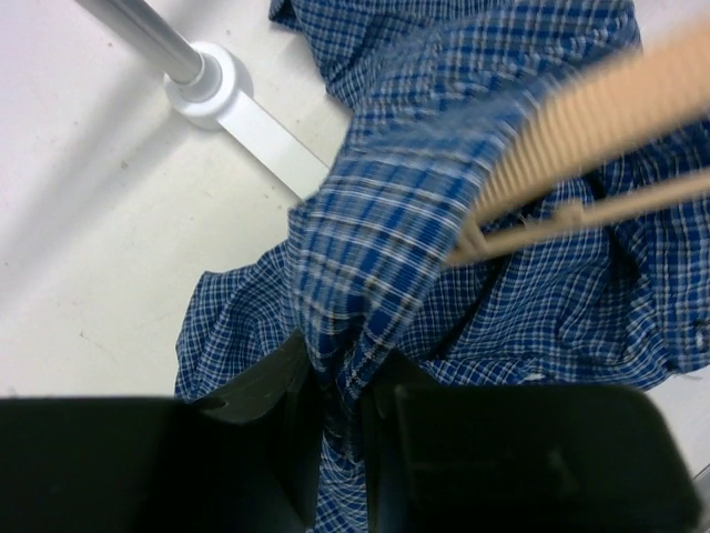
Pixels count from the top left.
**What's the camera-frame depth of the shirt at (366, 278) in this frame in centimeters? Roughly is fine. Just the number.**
10

